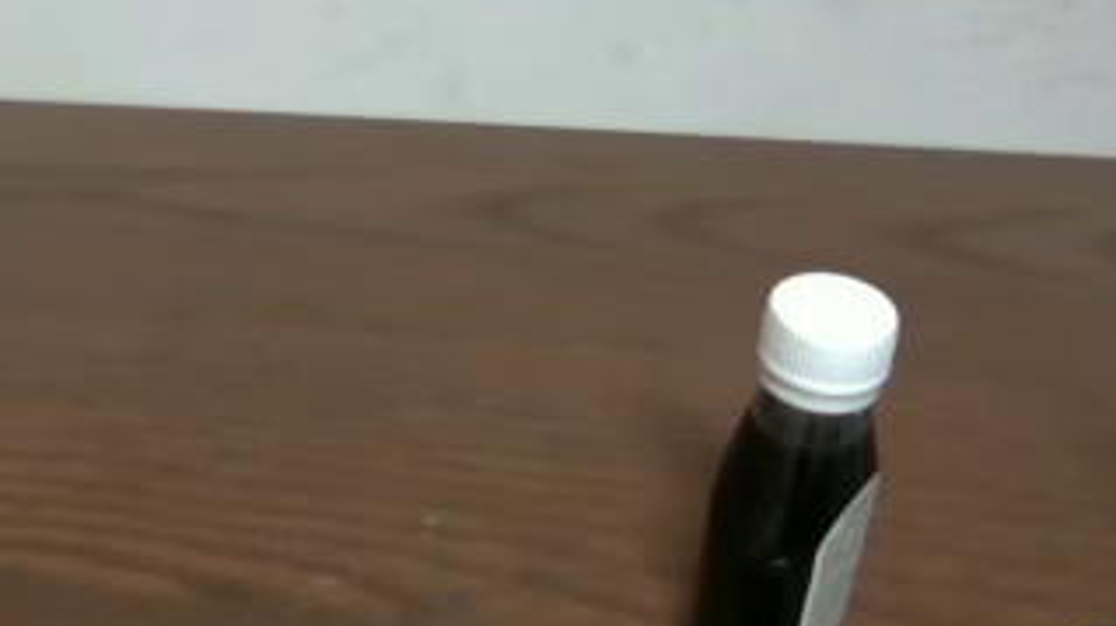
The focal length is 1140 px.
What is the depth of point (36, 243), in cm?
50.6
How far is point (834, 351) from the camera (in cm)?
25.2
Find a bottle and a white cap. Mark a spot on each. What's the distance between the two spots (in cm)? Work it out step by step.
Bottle: at (799, 477), depth ~ 26.8 cm
White cap: at (830, 319), depth ~ 25.6 cm
Difference across the image ~ 3.8 cm
Depth difference = 26.8 - 25.6 = 1.2 cm
Total distance = sqrt(difference across the image**2 + depth difference**2) = sqrt(3.8**2 + 1.2**2) = 4.0 cm
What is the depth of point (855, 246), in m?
0.511
